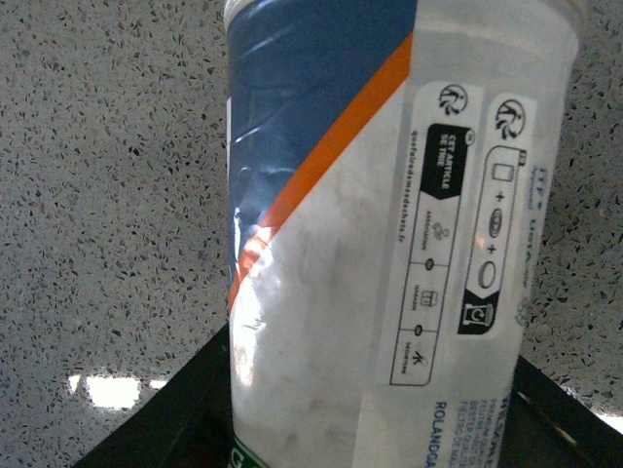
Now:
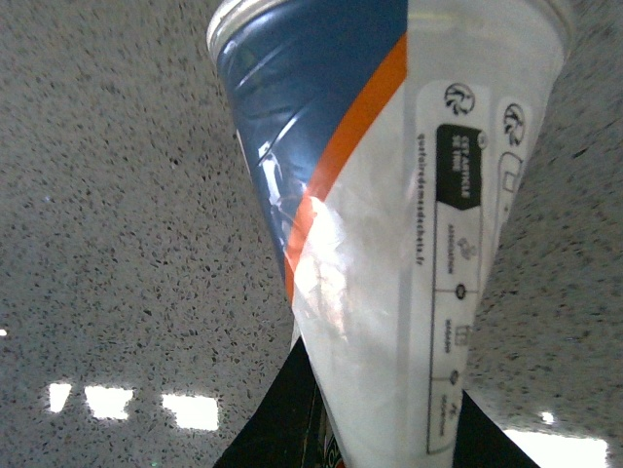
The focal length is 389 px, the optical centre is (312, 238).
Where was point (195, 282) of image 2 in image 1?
[168, 296]
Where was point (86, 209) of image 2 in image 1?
[37, 213]
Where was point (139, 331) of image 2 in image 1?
[108, 355]
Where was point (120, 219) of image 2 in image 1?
[77, 224]
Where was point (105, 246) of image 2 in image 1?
[62, 256]
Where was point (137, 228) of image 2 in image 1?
[97, 234]
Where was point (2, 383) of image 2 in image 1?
out of view
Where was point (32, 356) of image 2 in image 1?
out of view
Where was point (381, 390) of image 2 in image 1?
moved
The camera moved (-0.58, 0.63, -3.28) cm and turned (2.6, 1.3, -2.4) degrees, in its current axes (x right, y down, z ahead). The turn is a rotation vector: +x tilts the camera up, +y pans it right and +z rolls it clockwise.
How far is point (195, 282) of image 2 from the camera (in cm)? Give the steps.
In image 1: (168, 296)
Lens distortion: small
With the camera's turn undone = (168, 296) rotated by (-2.6, -1.3, 2.4) degrees = (154, 308)
Shift in x = 154 - 195 = -41 px
Pixels from centre = 154 - 312 = -158 px
Depth = (focal length * move right - pixels from centre * move ahead) / shift = (389 * (-0.58) - (-158) * (-3.28)) / (-41) = (-225.62 - 518.24) / (-41) = -743.86 / (-41) = 18.1 cm
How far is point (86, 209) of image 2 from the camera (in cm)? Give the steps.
In image 1: (37, 213)
Lens distortion: small
With the camera's turn undone = (37, 213) rotated by (-2.6, -1.3, 2.4) degrees = (25, 219)
Shift in x = 25 - 86 = -61 px
Pixels from centre = 25 - 312 = -287 px
Depth = (focal length * move right - pixels from centre * move ahead) / shift = (389 * (-0.58) - (-287) * (-3.28)) / (-61) = (-225.62 - 941.36) / (-61) = -1166.98 / (-61) = 19.1 cm
